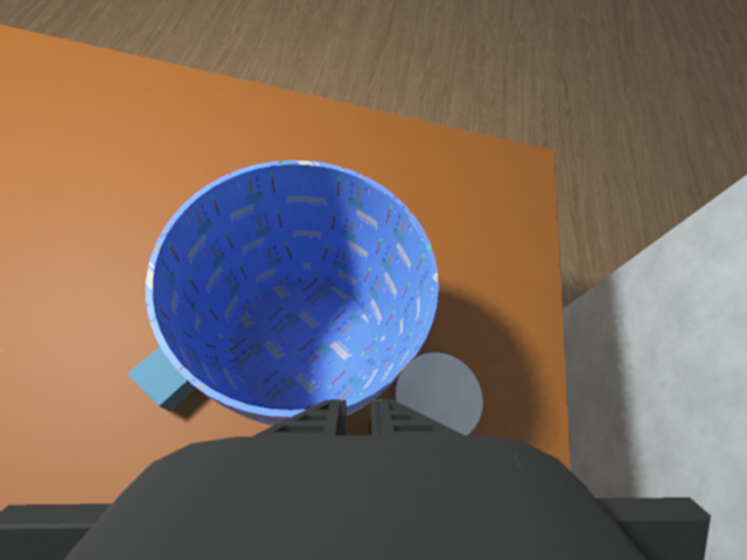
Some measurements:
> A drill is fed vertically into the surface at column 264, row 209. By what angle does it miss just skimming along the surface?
4°
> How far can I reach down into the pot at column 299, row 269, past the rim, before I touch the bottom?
180 mm
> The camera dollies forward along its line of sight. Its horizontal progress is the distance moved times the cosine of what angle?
62°
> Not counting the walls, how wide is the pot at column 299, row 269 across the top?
211 mm
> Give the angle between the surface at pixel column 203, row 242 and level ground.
87°
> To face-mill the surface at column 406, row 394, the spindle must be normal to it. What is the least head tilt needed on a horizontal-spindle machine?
90°
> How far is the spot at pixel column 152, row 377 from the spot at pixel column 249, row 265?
148 mm
